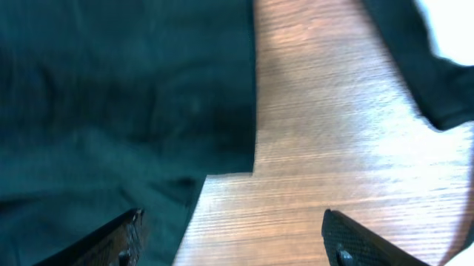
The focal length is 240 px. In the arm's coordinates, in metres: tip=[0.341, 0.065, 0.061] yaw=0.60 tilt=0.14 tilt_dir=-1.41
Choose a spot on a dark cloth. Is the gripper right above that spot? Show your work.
Dark cloth: at (127, 72)
Where the gripper would land: (241, 127)
Gap right in the picture ≈ -0.068 m
Gap up in the picture ≈ 0.035 m
Picture right, in the arm's axes = (cos(yaw), sin(yaw)) = (cos(0.60), sin(0.60)) = (0.825, 0.565)
Picture up, in the arm's axes = (-sin(yaw), cos(yaw)) = (-0.565, 0.825)
Move = gap right × picture right + gap up × picture up = -0.068 × (0.825, 0.565) + 0.035 × (-0.565, 0.825) = (-0.076, -0.010) m
Target = tip + move = (0.341, 0.065) + (-0.076, -0.010) = (0.265, 0.055) m
Length of the move = √((-0.076)² + (-0.010)²) = 0.077 m
Lined up (within 0.02 m)? 0.077 ≥ 0.02, so no
